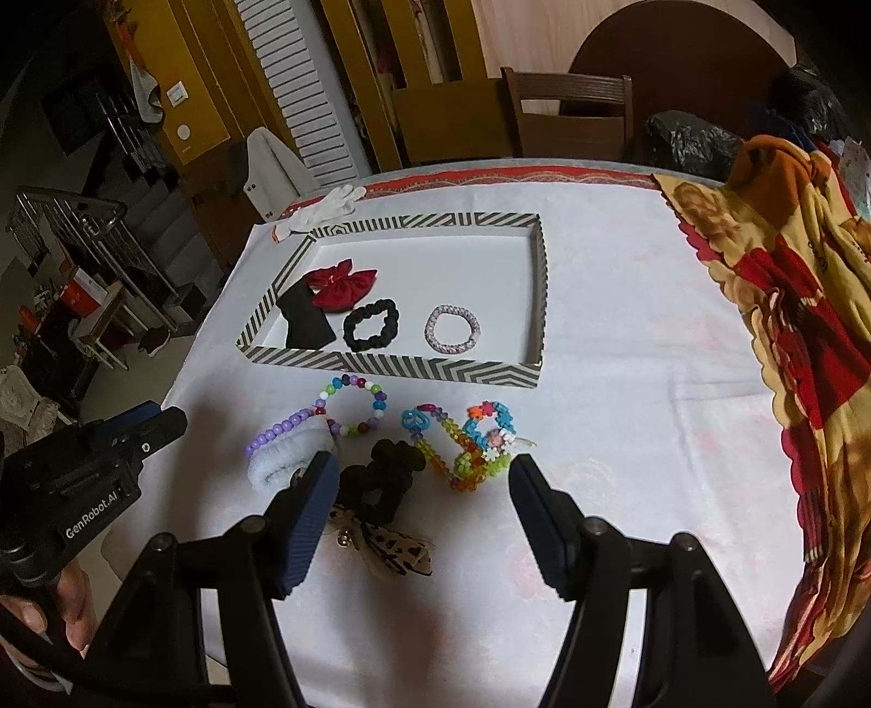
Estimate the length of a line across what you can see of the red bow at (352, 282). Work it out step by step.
True span: about 7.3 cm
Opposite edges: (314, 295), (375, 275)
Span in pixels = sqrt((375 - 314)^2 + (295 - 275)^2) = 64 px
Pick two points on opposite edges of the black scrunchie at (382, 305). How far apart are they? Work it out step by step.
True span: about 5.8 cm
Opposite edges: (344, 329), (398, 320)
Span in pixels = sqrt((398 - 344)^2 + (329 - 320)^2) = 55 px
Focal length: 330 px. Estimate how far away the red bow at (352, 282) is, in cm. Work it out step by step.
Depth = focal length * true span / span in pixels = 330 * 7.3 / 64 = 37.6 cm
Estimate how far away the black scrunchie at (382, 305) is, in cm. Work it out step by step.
Depth = focal length * true span / span in pixels = 330 * 5.8 / 55 = 34.8 cm
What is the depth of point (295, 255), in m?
0.426
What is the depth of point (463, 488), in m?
0.239
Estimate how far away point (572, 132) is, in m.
0.688
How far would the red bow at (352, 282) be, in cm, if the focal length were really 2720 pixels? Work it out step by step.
Depth = focal length * true span / span in pixels = 2720 * 7.3 / 64 = 310.2 cm
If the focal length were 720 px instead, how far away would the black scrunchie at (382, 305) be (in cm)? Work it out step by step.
Depth = focal length * true span / span in pixels = 720 * 5.8 / 55 = 75.9 cm
